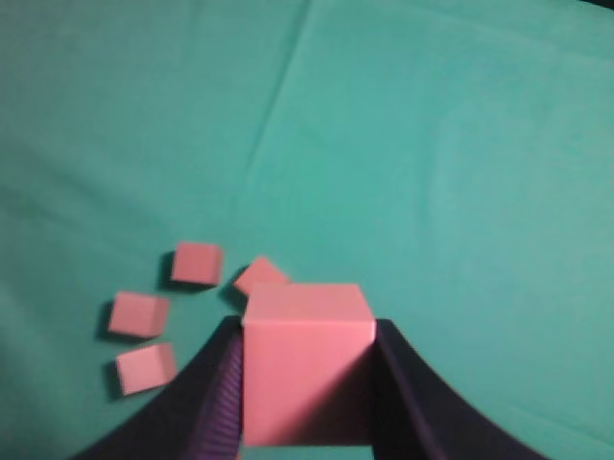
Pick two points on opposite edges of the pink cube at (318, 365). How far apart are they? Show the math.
Actual size ~ 2.8 cm
Endpoints: (244, 365), (369, 365)
Apparent size = 369 - 244 = 125 px
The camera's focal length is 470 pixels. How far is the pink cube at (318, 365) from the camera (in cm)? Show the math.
Distance = focal length * actual size / apparent size = 470 * 2.8 / 125 = 10.5 cm
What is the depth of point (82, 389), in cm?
37.2
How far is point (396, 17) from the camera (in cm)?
44.3
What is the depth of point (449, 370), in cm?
36.6
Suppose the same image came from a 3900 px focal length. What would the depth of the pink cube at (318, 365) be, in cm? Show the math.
Distance = focal length * actual size / apparent size = 3900 * 2.8 / 125 = 87.4 cm
